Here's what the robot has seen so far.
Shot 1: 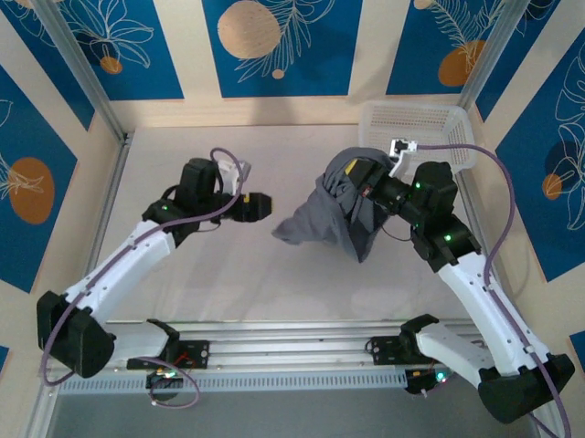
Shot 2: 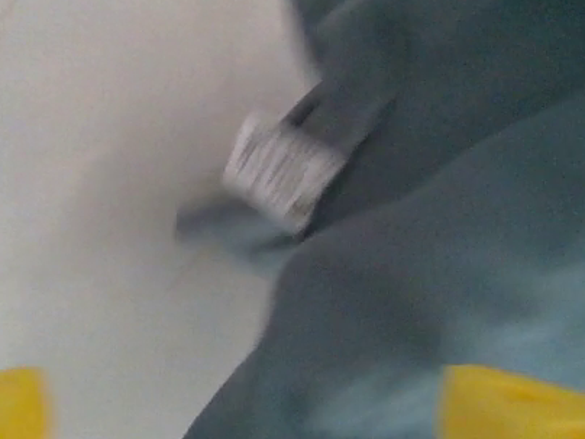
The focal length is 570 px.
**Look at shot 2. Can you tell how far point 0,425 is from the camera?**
7.7 cm

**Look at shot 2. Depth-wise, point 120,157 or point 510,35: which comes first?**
Point 510,35

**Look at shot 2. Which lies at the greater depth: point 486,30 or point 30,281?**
Point 30,281

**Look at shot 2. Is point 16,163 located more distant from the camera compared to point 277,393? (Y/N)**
Y

